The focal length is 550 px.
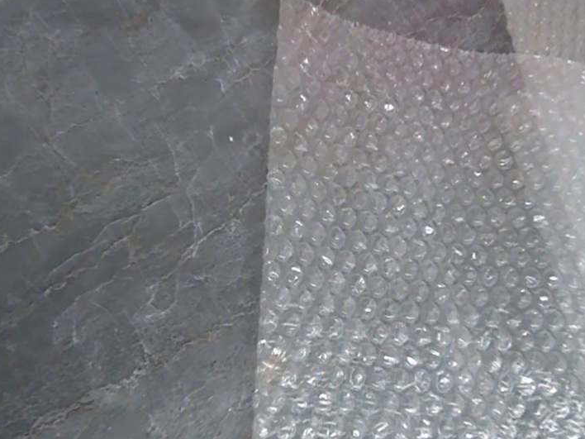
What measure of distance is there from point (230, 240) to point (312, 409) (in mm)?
71

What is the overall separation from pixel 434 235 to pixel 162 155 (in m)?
0.125

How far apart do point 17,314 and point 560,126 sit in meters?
0.271

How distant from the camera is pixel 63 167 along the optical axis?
0.213 metres

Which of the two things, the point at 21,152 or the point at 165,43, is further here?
the point at 165,43

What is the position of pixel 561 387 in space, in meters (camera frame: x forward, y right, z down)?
(0.254, 0.128, 0.075)

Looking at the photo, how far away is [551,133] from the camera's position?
291 millimetres

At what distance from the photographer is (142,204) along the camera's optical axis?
21.8 cm

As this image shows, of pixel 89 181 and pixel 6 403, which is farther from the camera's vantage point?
pixel 89 181

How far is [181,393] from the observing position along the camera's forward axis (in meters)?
0.204

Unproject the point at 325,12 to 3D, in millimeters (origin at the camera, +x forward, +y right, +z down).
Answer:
(268, 17, -92)

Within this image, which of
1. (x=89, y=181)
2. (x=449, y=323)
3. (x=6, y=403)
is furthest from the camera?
(x=449, y=323)

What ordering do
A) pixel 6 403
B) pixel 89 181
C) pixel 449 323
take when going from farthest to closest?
pixel 449 323
pixel 89 181
pixel 6 403

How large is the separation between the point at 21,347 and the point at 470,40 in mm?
248

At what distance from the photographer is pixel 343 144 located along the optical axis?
25.2 centimetres

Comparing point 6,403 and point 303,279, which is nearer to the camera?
point 6,403

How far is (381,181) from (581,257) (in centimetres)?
11.5

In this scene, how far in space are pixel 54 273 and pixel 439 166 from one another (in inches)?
6.82

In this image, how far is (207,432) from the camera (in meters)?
0.204

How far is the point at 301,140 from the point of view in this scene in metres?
0.246

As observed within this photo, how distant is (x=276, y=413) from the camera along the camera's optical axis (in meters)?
0.212

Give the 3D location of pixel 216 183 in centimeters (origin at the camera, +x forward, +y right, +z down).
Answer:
(22.9, -3.0, -1.3)

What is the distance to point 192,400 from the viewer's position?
0.205 metres
